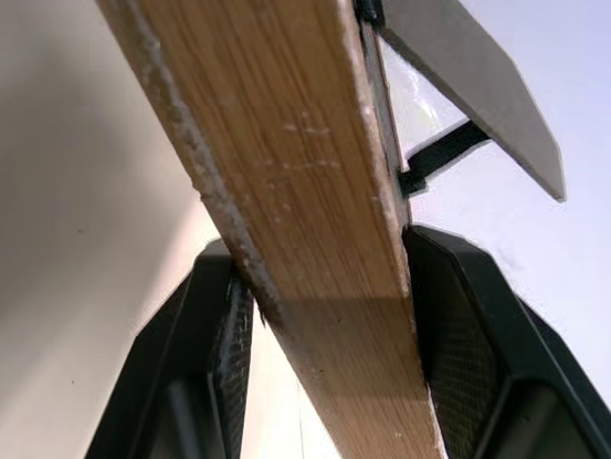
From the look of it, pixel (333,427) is 0.103 m from the camera.
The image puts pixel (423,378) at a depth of 0.086 m.
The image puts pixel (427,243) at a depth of 0.081 m.
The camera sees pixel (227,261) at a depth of 0.076 m.
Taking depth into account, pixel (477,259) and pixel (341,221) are 0.025 m apart.
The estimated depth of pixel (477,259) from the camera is 0.073 m.
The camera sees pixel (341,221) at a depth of 0.067 m.
